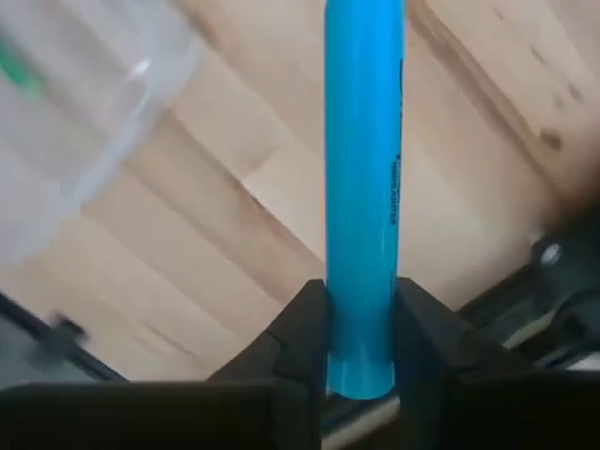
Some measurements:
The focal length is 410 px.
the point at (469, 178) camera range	23.6 cm
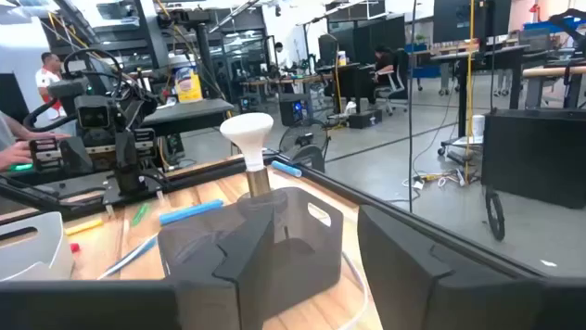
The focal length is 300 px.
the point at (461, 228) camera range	187.9 cm
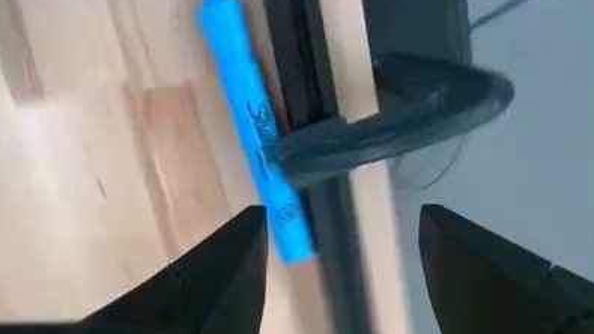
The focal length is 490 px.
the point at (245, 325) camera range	8.5 cm
